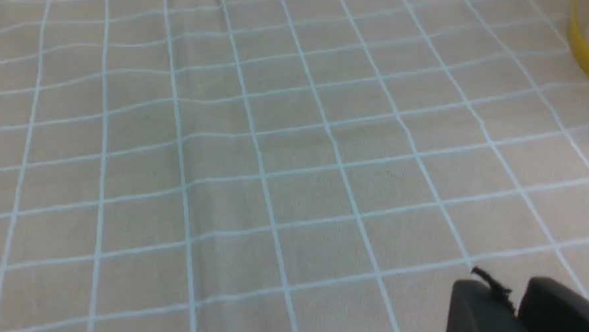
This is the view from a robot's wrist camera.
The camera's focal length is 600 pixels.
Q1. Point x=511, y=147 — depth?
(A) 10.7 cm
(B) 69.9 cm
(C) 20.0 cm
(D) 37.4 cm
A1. (D) 37.4 cm

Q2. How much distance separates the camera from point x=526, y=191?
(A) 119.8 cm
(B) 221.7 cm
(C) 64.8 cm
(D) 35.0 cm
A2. (D) 35.0 cm

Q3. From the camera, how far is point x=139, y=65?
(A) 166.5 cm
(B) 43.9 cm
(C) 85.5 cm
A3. (B) 43.9 cm

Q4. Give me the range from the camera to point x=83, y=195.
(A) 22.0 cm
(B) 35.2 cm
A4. (B) 35.2 cm

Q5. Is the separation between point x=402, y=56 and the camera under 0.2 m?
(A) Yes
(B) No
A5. (B) No

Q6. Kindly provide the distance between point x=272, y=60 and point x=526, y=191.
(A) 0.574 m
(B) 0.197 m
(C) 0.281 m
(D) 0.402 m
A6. (B) 0.197 m

